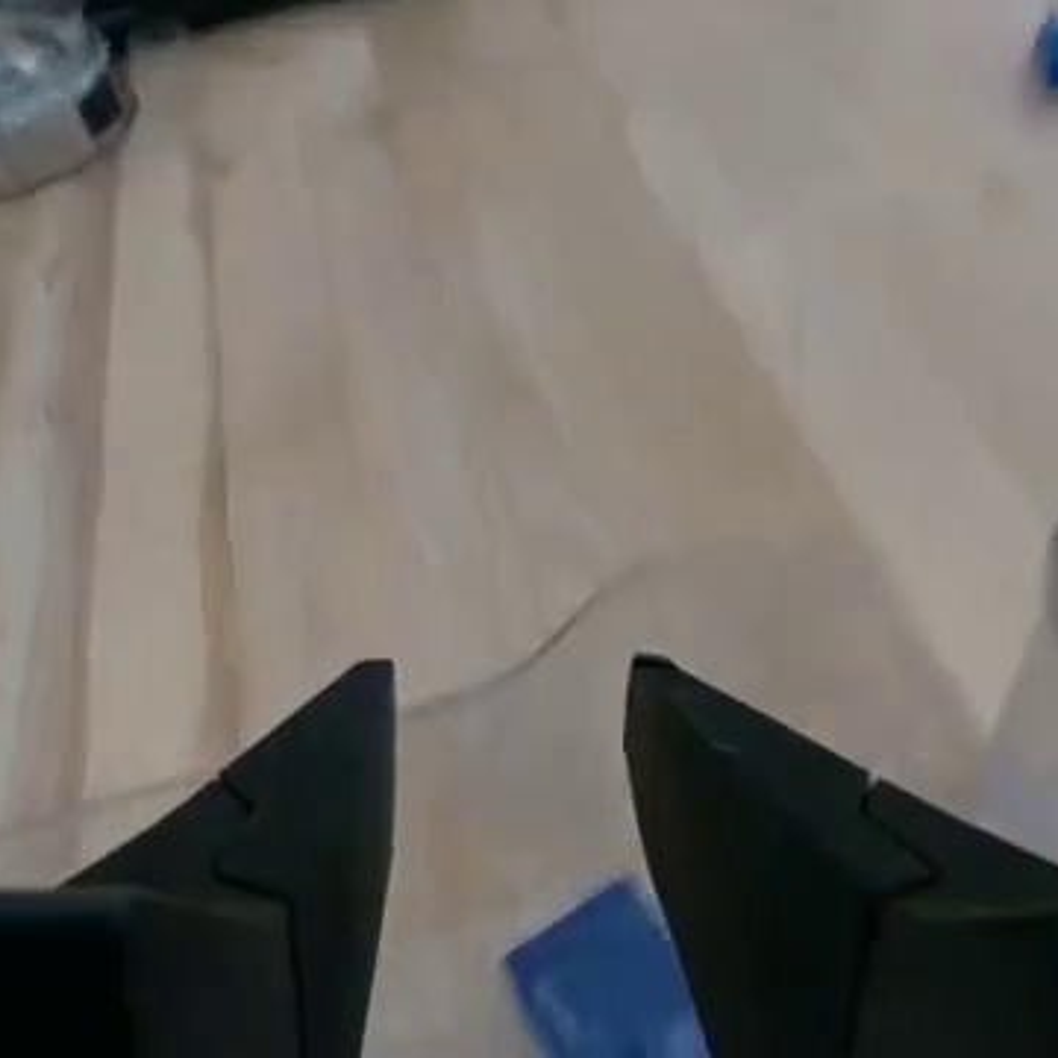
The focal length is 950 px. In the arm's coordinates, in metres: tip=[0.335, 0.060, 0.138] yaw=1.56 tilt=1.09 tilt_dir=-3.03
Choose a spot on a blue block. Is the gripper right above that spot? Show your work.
Blue block: pixel (598, 980)
Where the gripper would land: (594, 993)
Error right in the image ~ 0.001 m
Error up in the image ~ 0.003 m
Image right, in the arm's axes = (cos(yaw), sin(yaw)) = (cos(1.56), sin(1.56)) = (0.011, 1.000)
Image up, in the arm's axes = (-sin(yaw), cos(yaw)) = (-1.000, 0.011)
Move = error right * image right + error up * image up = 0.001 * (0.011, 1.000) + 0.003 * (-1.000, 0.011) = (-0.003, 0.001) m
Goal = tip + move = (0.335, 0.060) + (-0.003, 0.001) = (0.332, 0.061) m
Distance to move = sqrt((-0.003)**2 + 0.001**2) = 0.003 m
Lined up (within 0.02 m)? 0.003 < 0.02, so yes
